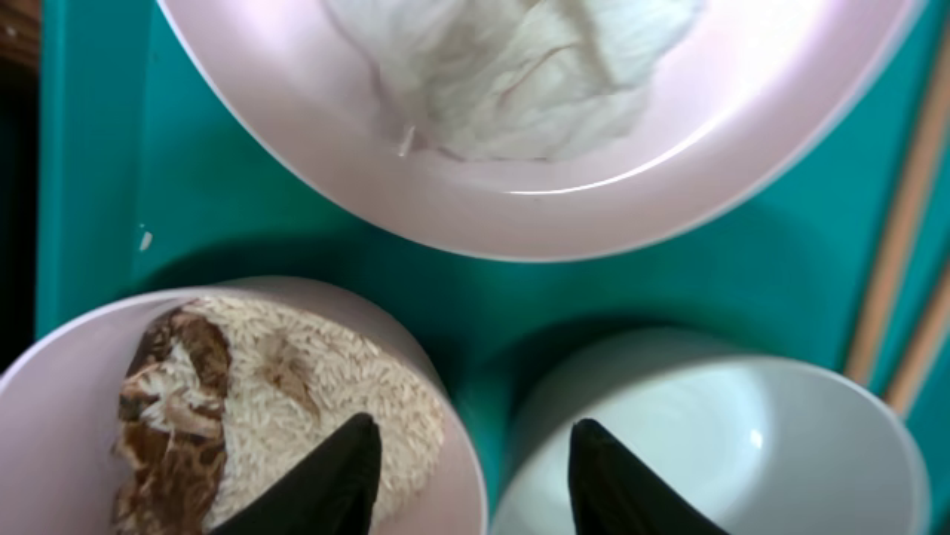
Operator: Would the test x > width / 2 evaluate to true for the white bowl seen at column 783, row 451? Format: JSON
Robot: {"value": "yes"}
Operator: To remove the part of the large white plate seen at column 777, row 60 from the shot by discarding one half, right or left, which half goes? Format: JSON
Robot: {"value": "right"}
